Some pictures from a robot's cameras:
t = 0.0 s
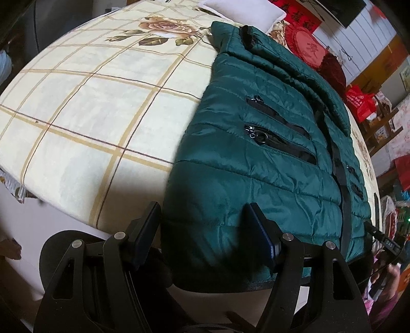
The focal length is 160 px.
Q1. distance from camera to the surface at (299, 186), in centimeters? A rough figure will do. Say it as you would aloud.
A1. Fourteen centimetres

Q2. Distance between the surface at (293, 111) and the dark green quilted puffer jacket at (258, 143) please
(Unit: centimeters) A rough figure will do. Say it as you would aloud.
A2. Thirteen centimetres

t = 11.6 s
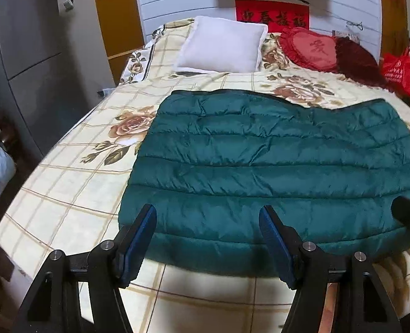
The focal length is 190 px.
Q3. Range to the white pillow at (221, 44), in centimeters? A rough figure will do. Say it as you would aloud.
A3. Seventy-five centimetres

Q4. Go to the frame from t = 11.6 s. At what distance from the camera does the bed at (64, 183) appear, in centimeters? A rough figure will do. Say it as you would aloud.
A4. Thirty-four centimetres

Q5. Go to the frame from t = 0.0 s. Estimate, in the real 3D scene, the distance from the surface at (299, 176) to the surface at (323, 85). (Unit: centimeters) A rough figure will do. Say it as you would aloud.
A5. Twenty-seven centimetres

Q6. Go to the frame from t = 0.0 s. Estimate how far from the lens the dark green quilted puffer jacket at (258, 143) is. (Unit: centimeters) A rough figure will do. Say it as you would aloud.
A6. Fifteen centimetres

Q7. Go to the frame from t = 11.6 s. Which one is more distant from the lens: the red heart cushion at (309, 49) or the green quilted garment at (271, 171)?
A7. The red heart cushion

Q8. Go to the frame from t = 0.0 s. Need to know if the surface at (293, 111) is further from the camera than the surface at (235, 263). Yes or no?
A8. Yes

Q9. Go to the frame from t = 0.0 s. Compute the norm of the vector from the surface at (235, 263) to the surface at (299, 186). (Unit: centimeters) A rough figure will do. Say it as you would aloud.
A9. Ten centimetres

